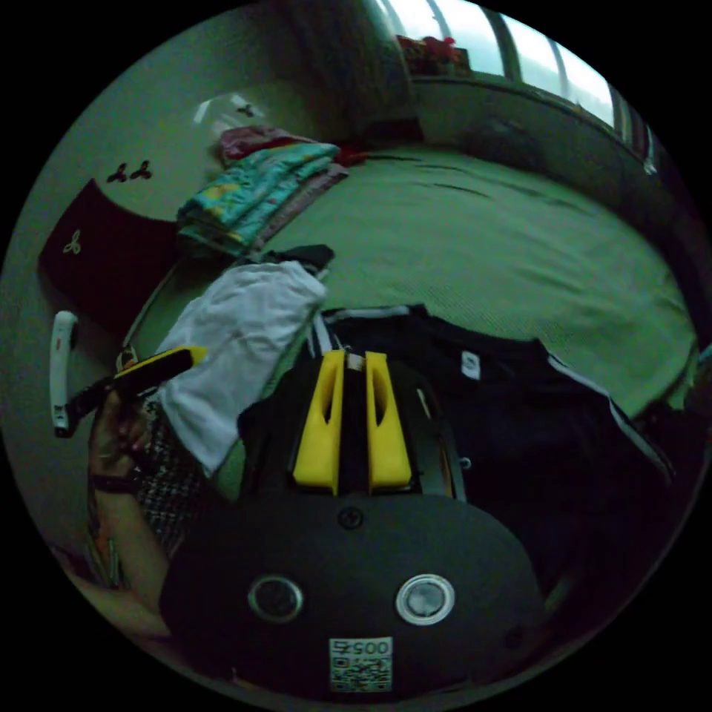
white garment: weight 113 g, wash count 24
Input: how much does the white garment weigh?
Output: the white garment weighs 113 g.
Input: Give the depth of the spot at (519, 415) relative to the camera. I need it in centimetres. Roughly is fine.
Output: About 20 cm.
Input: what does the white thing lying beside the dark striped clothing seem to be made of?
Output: it looks like it's made of soft fabric.
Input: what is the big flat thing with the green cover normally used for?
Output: sleeping on
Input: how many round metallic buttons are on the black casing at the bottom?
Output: there are two round metallic buttons.
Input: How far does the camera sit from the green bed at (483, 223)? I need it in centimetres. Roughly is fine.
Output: About 37 cm.
